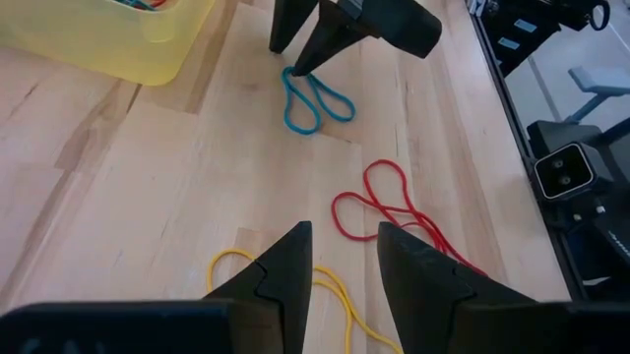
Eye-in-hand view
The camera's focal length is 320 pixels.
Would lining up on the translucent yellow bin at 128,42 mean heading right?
no

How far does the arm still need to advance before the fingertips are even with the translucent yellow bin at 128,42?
114 mm

